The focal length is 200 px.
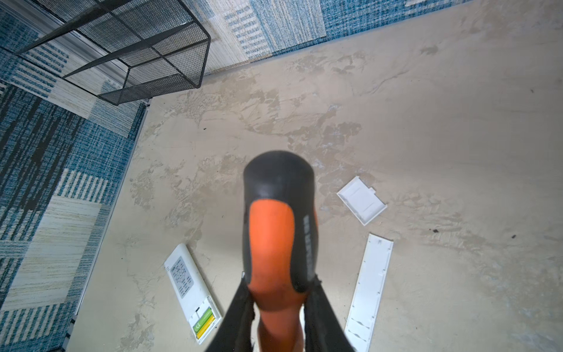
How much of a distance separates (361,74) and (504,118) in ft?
0.642

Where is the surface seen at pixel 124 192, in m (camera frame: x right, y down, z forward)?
(-0.428, 0.050, 0.551)

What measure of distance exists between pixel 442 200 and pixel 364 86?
0.204 m

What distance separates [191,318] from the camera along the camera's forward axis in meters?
0.330

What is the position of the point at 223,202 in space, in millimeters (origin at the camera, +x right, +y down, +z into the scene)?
(-109, 53, 394)

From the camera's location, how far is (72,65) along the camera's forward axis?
0.546 metres

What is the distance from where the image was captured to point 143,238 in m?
0.462

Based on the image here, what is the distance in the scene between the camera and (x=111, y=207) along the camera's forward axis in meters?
0.626

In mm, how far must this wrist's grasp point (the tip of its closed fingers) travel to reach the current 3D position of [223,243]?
298

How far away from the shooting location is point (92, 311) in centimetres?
46.1

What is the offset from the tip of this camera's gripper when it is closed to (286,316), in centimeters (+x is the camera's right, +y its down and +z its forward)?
(0.4, -0.5, -2.7)

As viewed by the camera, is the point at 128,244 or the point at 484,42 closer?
the point at 484,42

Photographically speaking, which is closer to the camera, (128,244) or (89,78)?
(128,244)

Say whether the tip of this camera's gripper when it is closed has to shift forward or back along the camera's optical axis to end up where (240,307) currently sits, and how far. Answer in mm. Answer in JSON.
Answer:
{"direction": "back", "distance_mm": 28}

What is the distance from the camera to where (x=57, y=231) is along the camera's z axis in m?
0.522

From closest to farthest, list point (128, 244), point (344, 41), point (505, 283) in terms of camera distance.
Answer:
1. point (505, 283)
2. point (344, 41)
3. point (128, 244)

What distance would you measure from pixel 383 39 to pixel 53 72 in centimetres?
78.9

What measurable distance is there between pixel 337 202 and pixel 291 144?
13.0cm

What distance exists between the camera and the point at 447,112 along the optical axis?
0.274 metres

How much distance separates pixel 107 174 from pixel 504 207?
34.67 inches

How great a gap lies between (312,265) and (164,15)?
567 mm

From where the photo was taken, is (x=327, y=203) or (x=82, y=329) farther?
(x=82, y=329)

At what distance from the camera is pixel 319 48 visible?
1.338 ft

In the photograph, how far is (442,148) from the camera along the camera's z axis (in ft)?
0.862

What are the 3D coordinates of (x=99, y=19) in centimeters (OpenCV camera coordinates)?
(-42.3, -34.1, 46.7)

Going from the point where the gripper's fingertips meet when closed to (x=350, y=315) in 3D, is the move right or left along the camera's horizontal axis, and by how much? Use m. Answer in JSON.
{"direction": "right", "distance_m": 0.092}

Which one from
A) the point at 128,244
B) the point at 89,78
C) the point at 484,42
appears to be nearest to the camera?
the point at 484,42
